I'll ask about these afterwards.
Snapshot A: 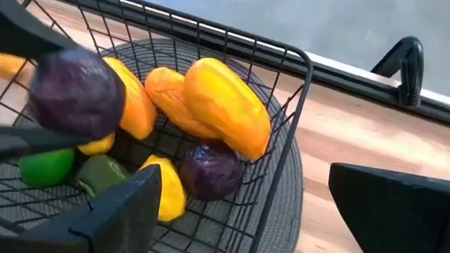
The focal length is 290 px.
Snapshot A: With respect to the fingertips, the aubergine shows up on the left side of the frame.
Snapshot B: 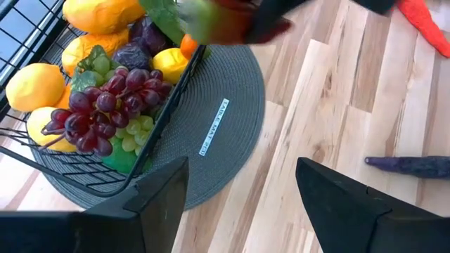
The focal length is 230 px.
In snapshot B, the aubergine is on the right.
